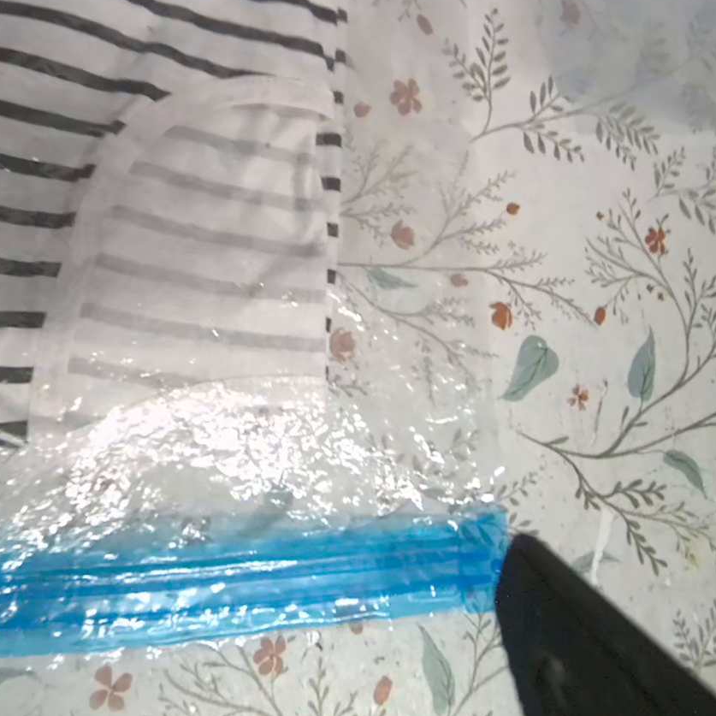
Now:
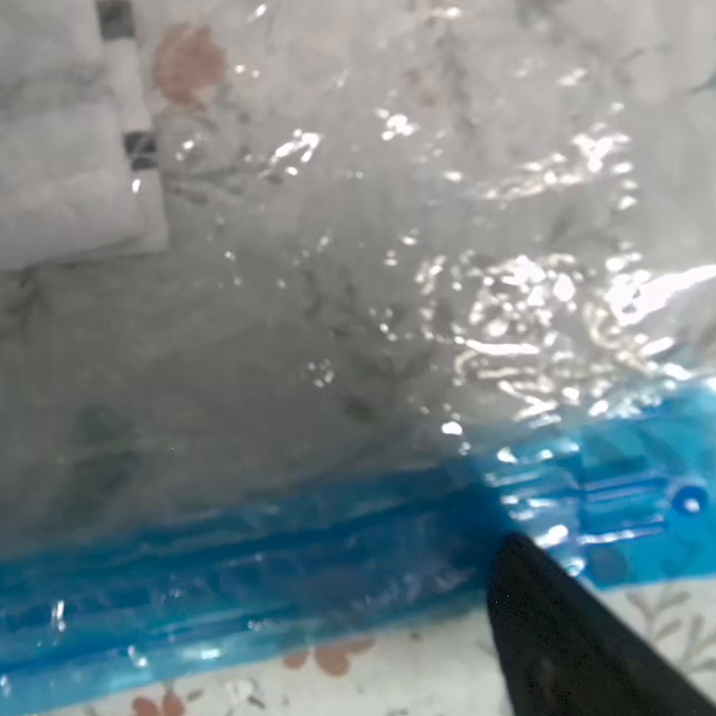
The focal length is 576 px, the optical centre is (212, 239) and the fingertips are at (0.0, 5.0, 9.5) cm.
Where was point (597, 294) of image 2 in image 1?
[464, 466]
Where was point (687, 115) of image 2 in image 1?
[494, 406]
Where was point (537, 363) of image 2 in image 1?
[444, 490]
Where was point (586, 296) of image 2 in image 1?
[460, 466]
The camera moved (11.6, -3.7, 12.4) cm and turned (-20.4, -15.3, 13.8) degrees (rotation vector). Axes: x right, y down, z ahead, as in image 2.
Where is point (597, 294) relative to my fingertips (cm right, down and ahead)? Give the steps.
In image 1: (464, 466)
Lens distortion: small, but non-square pixels can throw off triangulation
Depth ≈ 9.0 cm
Right of the camera = (x - centre x) × depth / focal length = (597 - 212) × 9.0 / 576 = 6.0 cm
Down from the camera = (y - centre y) × depth / focal length = (294 - 239) × 9.0 / 576 = 0.9 cm
From the fingertips = (right, down, depth) - fingertips = (6.0, 0.9, 9.0) - (0.0, 5.0, 9.5) = (6.0, -4.1, -0.5) cm
If I closed now, would that point be between the fingertips? no
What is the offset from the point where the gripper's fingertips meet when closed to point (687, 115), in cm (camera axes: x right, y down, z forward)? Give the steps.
In image 1: (494, 406)
Lens distortion: small
Corrected for the turn = (494, 406) rotated by (20.4, 15.3, -13.8) degrees = (724, 104)
Shift in x = 724 - 687 = 37 px
Pixels from centre = 724 - 212 = 512 px
Depth = (focal length × move right - pixels from centre × move ahead) / shift = (576 × 11.6 - 512 × 12.4) / 37 = (6681.6 - 6348.8) / 37 = 332.8 / 37 = 9.0 cm
Right of the camera = (x - centre x) × depth / focal length = (687 - 212) × 9.0 / 576 = 7.4 cm
Down from the camera = (y - centre y) × depth / focal length = (115 - 239) × 9.0 / 576 = -1.9 cm
From the fingertips = (right, down, depth) - fingertips = (7.4, -1.9, 9.0) - (0.0, 5.0, 9.5) = (7.4, -6.9, -0.5) cm
If I closed now, would that point be between the fingertips? no
